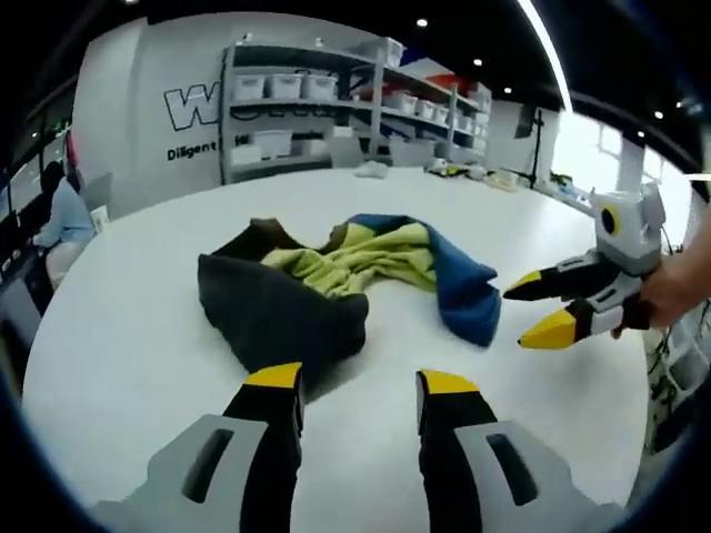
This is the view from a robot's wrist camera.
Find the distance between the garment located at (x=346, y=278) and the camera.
0.23m

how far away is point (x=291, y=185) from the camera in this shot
0.70m

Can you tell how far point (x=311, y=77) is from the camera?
1.58m

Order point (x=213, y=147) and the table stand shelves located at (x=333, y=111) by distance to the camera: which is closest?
Point (x=213, y=147)

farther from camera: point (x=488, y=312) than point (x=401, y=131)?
No

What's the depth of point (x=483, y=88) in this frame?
3.59m

